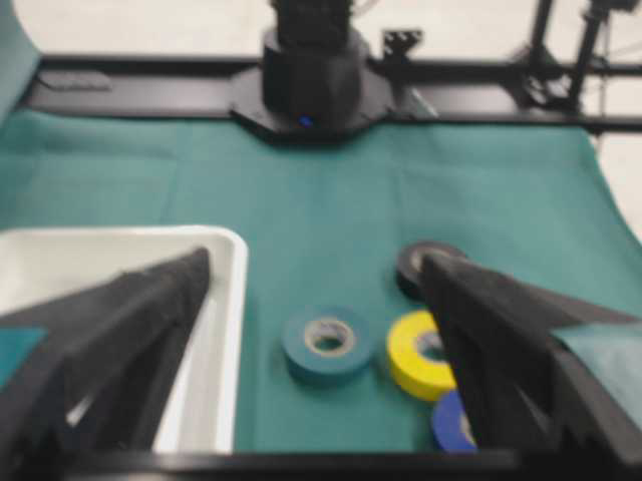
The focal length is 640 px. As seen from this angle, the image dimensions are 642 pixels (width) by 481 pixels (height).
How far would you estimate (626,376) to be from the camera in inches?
3.54

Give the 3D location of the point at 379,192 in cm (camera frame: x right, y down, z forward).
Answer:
(7.3, -4.6, 68.5)

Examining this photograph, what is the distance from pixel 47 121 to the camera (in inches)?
30.55

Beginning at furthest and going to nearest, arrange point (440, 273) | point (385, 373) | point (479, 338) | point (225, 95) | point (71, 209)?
point (225, 95), point (71, 209), point (385, 373), point (440, 273), point (479, 338)

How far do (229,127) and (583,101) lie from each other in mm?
493

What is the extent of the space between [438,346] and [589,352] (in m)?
0.429

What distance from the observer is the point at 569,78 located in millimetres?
910

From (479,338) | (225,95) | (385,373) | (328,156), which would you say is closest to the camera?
(479,338)

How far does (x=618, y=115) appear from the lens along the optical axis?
826 mm

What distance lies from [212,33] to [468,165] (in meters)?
2.299

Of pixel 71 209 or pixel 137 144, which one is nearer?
pixel 71 209

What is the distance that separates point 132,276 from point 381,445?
35.1 cm

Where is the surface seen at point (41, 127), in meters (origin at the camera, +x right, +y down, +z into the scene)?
(-0.326, -0.130, 0.766)

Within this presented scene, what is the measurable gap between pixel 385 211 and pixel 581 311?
549 mm

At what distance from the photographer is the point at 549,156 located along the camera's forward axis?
75.2 cm

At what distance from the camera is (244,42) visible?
105.98 inches

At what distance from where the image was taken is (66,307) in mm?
111

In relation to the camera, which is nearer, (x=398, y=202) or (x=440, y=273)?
(x=440, y=273)

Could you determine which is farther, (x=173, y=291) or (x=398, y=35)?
(x=398, y=35)

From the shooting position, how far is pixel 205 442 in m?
0.438

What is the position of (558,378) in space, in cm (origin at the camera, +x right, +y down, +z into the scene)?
(3.7, 2.1, 9.5)

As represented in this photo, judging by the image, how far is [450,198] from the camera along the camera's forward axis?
0.680m

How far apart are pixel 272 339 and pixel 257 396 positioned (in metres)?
0.058
